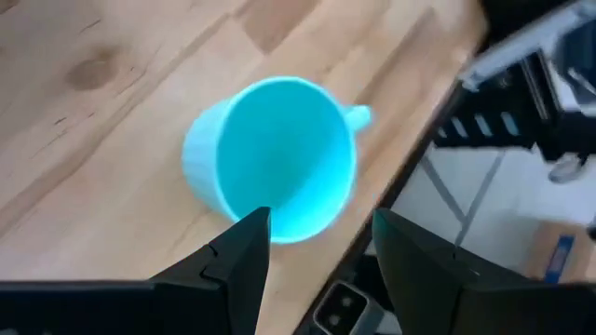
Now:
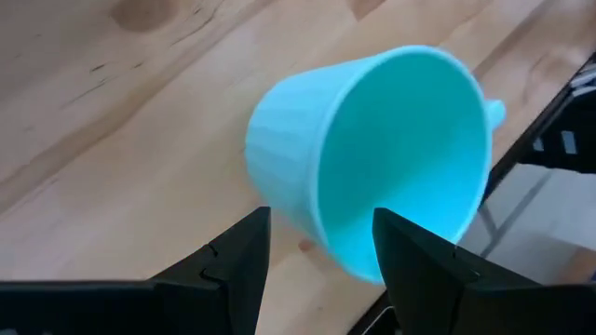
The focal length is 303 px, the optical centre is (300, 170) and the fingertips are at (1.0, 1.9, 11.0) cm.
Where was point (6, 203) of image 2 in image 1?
[3, 229]
